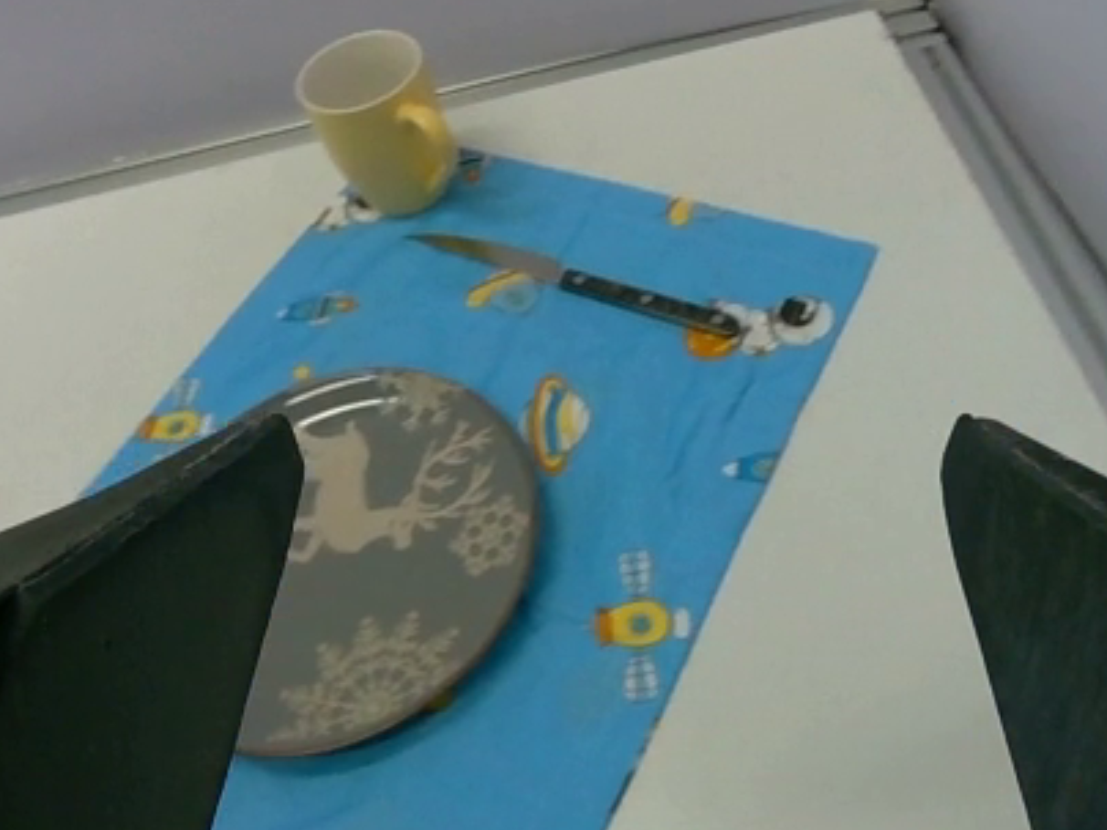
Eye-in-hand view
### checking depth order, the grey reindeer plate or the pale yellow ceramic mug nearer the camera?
The grey reindeer plate, by the look of it.

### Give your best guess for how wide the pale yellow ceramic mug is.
Looks like 7.4 cm.

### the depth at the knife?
61.2 cm.

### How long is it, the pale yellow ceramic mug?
Somewhere around 11.6 cm.

